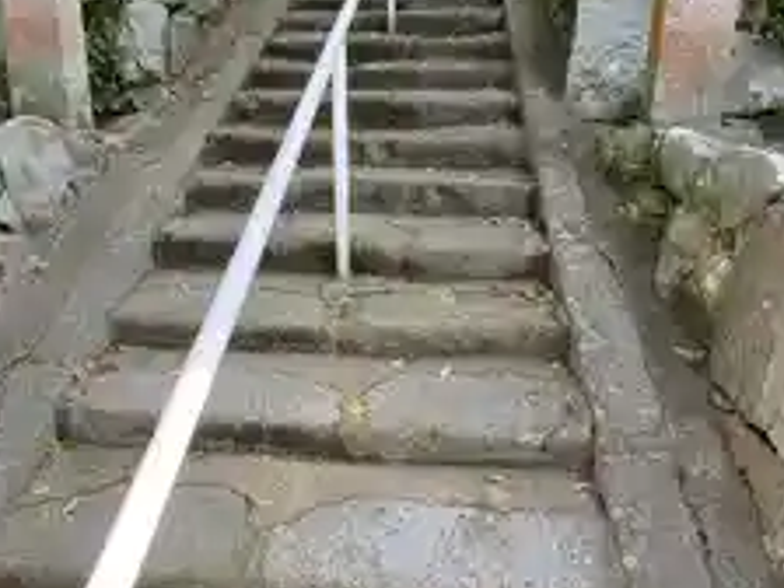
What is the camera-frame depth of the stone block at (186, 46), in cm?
428.9
